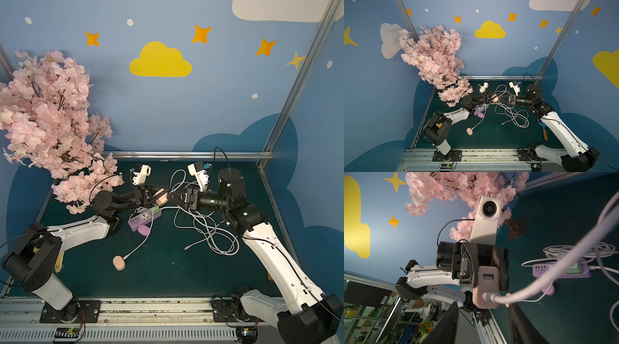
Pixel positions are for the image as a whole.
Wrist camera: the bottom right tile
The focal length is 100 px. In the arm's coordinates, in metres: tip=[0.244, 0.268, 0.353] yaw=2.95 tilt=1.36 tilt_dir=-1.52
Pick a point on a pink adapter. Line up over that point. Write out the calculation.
Pink adapter: pixel (485, 289)
Spot straight below the gripper: (581, 339)
Error right in the picture ≈ -0.001 m
Error up in the picture ≈ 0.019 m
Picture right, in the arm's axes = (cos(yaw), sin(yaw)) = (cos(2.95), sin(2.95)) = (-0.982, 0.190)
Picture up, in the arm's axes = (-sin(yaw), cos(yaw)) = (-0.190, -0.982)
Move = error right * picture right + error up * picture up = -0.001 * (-0.982, 0.190) + 0.019 * (-0.190, -0.982) = (-0.003, -0.019) m
Target = tip + move = (0.244, 0.268) + (-0.003, -0.019) = (0.241, 0.249) m
Length of the move = sqrt((-0.003)^2 + (-0.019)^2) = 0.019 m
Already lined up (within 0.02 m)? 0.019 < 0.02, so yes
